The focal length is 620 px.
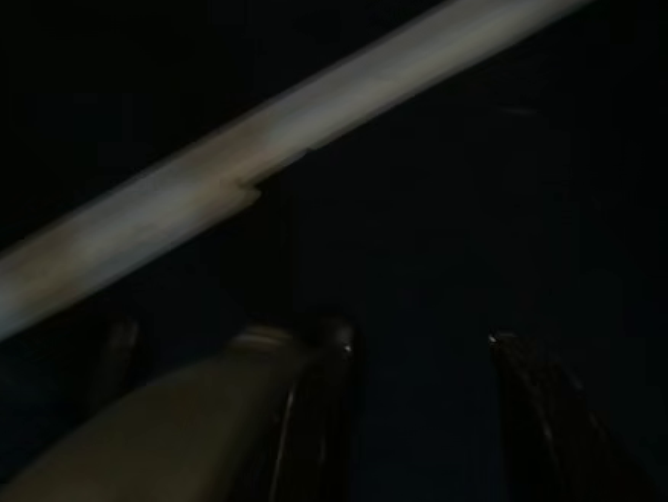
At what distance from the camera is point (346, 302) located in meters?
0.624

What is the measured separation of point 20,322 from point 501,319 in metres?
0.495

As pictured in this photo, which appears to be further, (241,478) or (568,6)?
(568,6)

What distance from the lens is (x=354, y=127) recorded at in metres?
0.628

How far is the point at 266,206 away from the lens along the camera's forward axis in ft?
2.086

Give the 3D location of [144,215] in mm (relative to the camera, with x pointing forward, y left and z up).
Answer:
(633, 192, 36)

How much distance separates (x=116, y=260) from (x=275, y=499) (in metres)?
0.612

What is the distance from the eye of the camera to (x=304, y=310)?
62.9 centimetres

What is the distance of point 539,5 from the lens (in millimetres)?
626

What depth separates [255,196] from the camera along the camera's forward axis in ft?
2.083

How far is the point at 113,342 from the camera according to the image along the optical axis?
63.5cm

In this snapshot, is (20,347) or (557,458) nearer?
(557,458)

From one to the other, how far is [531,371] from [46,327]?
65.0 cm

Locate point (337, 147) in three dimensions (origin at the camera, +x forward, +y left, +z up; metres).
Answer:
(0.632, -0.005, 0.107)

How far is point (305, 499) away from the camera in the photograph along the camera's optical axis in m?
0.070

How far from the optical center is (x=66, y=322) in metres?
0.642

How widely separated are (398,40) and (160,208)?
29.4 centimetres

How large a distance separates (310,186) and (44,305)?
300 mm

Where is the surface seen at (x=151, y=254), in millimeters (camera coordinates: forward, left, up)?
(640, 187, -3)

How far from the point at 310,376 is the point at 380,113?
0.559 metres
